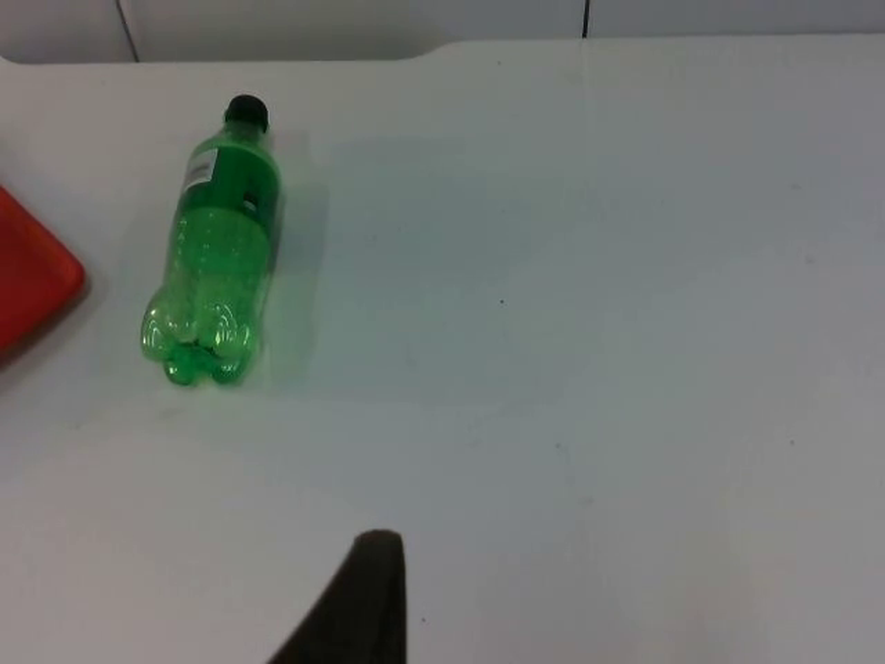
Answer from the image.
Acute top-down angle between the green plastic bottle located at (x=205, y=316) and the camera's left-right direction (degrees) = 87
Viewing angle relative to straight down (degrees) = 41
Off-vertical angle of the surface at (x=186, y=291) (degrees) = 84
